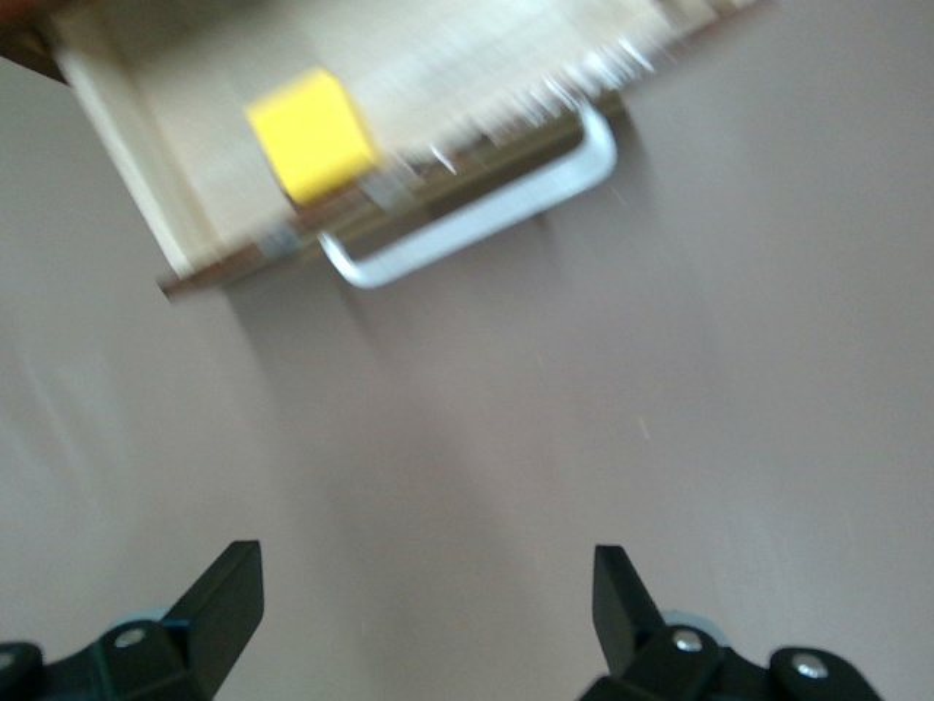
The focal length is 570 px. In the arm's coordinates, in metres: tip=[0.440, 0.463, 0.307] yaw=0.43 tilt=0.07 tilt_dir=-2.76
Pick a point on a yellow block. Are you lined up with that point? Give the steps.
Yellow block: at (313, 135)
Where the gripper would land: (481, 381)
Gap right in the picture ≈ -0.078 m
Gap up in the picture ≈ 0.158 m
Picture right, in the arm's axes = (cos(yaw), sin(yaw)) = (cos(0.43), sin(0.43)) = (0.909, 0.417)
Picture up, in the arm's axes = (-sin(yaw), cos(yaw)) = (-0.417, 0.909)
Move = gap right * picture right + gap up * picture up = -0.078 * (0.909, 0.417) + 0.158 * (-0.417, 0.909) = (-0.137, 0.111) m
Goal = tip + move = (0.440, 0.463) + (-0.137, 0.111) = (0.303, 0.574) m
Length of the move = sqrt((-0.137)^2 + 0.111^2) = 0.176 m
Lined up (within 0.02 m)? 0.176 >= 0.02, so no
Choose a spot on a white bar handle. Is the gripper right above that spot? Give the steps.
White bar handle: at (581, 168)
Where the gripper would land: (481, 381)
Gap right in the picture ≈ 0.062 m
Gap up in the picture ≈ 0.141 m
Picture right, in the arm's axes = (cos(yaw), sin(yaw)) = (cos(0.43), sin(0.43)) = (0.909, 0.417)
Picture up, in the arm's axes = (-sin(yaw), cos(yaw)) = (-0.417, 0.909)
Move = gap right * picture right + gap up * picture up = 0.062 * (0.909, 0.417) + 0.141 * (-0.417, 0.909) = (-0.002, 0.154) m
Goal = tip + move = (0.440, 0.463) + (-0.002, 0.154) = (0.438, 0.617) m
Length of the move = sqrt((-0.002)^2 + 0.154^2) = 0.154 m
Lined up (within 0.02 m)? 0.154 >= 0.02, so no
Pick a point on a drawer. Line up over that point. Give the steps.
Drawer: at (477, 79)
Where the gripper would land: (481, 381)
Gap right in the picture ≈ 0.006 m
Gap up in the picture ≈ 0.200 m
Picture right, in the arm's axes = (cos(yaw), sin(yaw)) = (cos(0.43), sin(0.43)) = (0.909, 0.417)
Picture up, in the arm's axes = (-sin(yaw), cos(yaw)) = (-0.417, 0.909)
Move = gap right * picture right + gap up * picture up = 0.006 * (0.909, 0.417) + 0.200 * (-0.417, 0.909) = (-0.078, 0.184) m
Goal = tip + move = (0.440, 0.463) + (-0.078, 0.184) = (0.362, 0.647) m
Length of the move = sqrt((-0.078)^2 + 0.184^2) = 0.200 m
Lined up already (within 0.02 m)? 0.200 >= 0.02, so no
